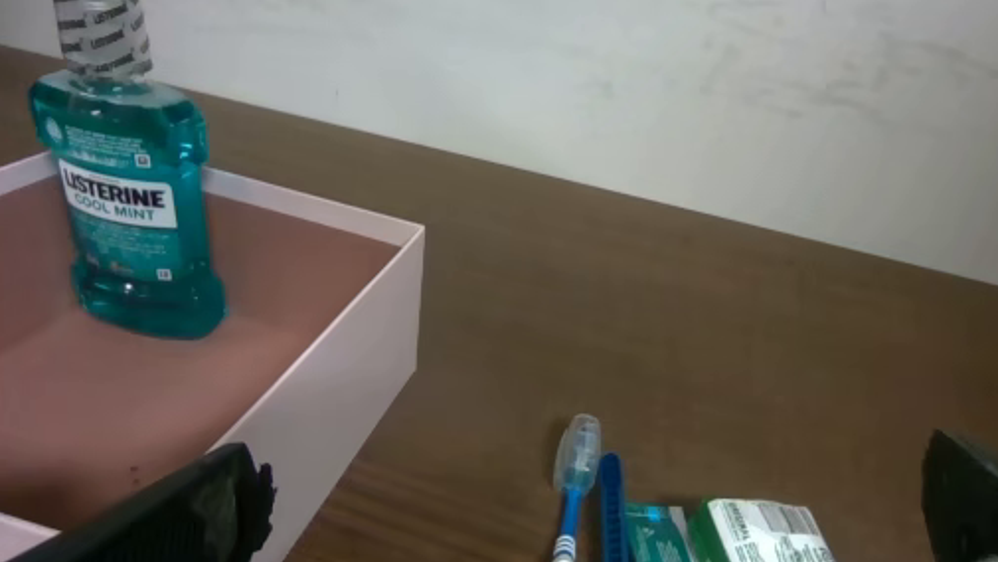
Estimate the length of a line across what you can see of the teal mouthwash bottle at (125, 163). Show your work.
Physical span ≈ 7.0 cm
Edges: (62, 179), (206, 143)
Span in pixels = sqrt((206 - 62)^2 + (179 - 143)^2) = 148 px
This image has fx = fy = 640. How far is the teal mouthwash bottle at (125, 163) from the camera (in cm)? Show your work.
Distance from the camera = focal length * physical span / span in pixels = 640 * 7.0 / 148 = 30.3 cm
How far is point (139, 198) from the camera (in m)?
0.30
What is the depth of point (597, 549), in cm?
28.2
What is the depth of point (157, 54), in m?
0.67
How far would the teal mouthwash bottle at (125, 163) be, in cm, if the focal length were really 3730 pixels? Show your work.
Distance from the camera = focal length * physical span / span in pixels = 3730 * 7.0 / 148 = 176.4 cm
